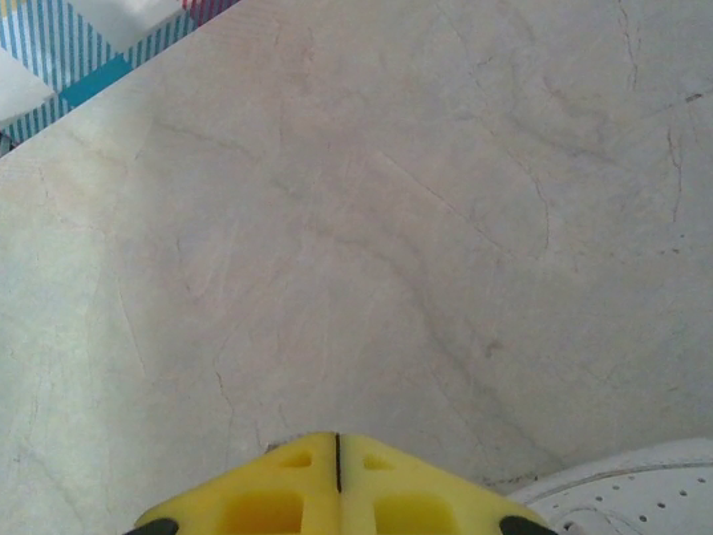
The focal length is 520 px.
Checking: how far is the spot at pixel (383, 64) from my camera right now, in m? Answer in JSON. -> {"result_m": 0.357}
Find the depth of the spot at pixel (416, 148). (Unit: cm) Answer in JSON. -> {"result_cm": 31.5}
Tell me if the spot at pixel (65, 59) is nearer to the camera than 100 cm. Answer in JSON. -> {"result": true}
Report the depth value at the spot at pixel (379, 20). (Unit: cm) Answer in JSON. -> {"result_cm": 37.9}
